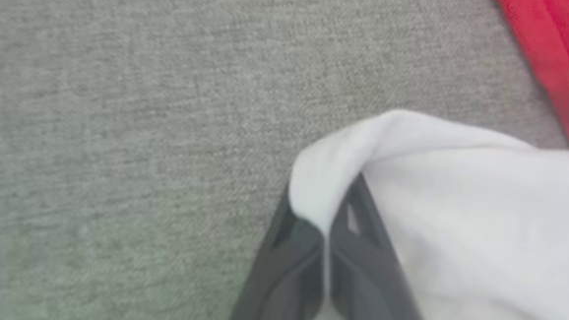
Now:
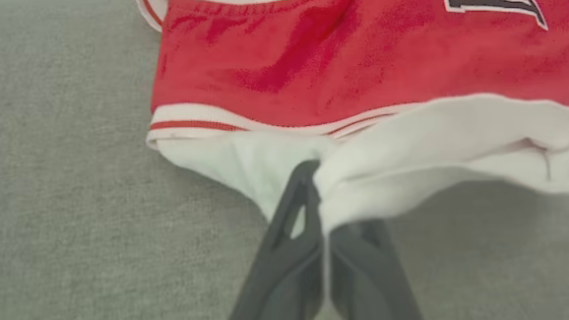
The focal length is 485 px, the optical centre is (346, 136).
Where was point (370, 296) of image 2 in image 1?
on the gripper
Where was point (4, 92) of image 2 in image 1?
out of view
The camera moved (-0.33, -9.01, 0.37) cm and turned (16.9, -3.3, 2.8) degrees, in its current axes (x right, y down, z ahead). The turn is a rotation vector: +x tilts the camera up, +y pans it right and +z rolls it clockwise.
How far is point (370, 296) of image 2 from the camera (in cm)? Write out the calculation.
Same point in image 1: it moves with the camera, so can't triangulate
Depth ≈ 7.1 cm
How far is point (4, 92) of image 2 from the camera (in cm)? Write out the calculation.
Same point in image 1: out of view, so can't triangulate
Depth ≈ 22.4 cm
